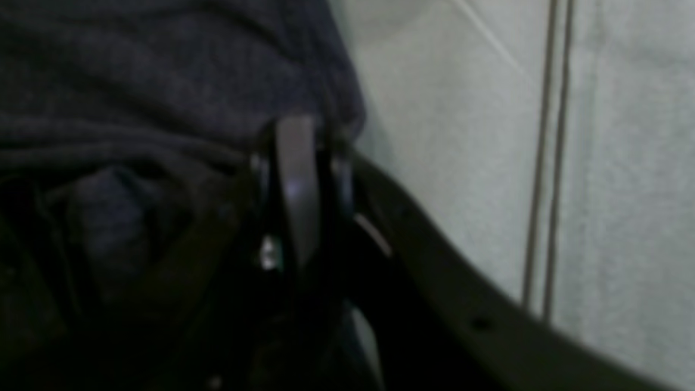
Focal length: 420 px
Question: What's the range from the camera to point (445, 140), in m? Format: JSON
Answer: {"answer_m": 0.157}

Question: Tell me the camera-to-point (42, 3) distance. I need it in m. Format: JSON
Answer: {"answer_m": 0.163}

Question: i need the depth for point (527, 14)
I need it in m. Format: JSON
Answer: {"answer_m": 0.166}

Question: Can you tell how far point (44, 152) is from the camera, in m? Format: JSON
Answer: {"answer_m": 0.140}

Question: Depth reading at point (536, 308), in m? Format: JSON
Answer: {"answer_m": 0.145}

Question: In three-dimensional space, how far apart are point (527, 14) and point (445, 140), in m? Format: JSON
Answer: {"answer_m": 0.062}

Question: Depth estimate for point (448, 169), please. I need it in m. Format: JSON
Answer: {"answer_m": 0.155}

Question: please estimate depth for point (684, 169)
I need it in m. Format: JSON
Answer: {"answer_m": 0.153}

